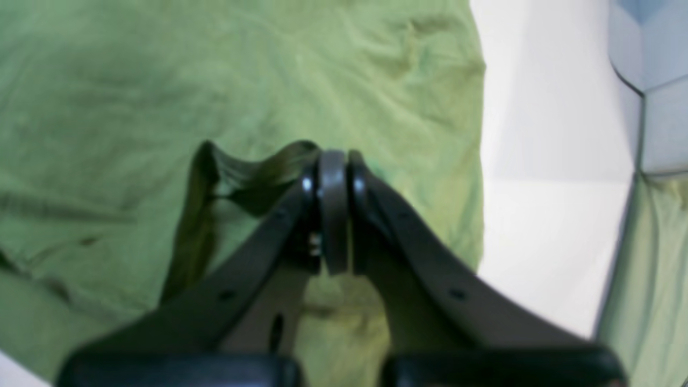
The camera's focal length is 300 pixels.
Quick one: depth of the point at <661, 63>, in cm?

33.0 centimeters

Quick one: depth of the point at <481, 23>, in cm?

26.9 centimeters

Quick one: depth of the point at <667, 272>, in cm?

30.8 centimeters

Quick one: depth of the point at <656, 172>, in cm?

30.4 centimeters

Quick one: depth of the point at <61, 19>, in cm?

16.7 centimeters

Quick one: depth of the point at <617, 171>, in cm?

30.6 centimeters

